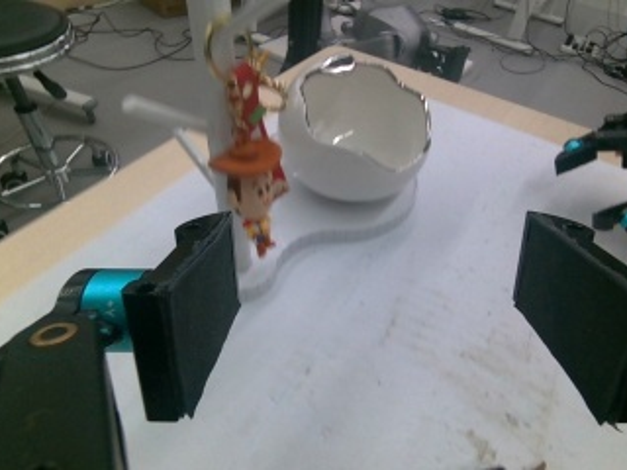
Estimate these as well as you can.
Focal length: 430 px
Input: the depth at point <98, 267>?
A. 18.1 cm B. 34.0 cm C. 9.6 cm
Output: B
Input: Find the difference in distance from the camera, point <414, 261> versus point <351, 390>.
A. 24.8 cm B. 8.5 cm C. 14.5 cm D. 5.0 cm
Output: B
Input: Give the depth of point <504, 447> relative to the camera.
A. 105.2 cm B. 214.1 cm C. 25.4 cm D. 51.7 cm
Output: C
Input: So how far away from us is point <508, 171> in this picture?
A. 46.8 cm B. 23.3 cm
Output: A
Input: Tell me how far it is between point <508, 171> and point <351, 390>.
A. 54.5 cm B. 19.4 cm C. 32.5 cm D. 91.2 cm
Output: C
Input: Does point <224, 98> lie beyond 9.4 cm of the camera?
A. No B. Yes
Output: B
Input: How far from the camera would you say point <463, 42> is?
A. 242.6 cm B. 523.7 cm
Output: A
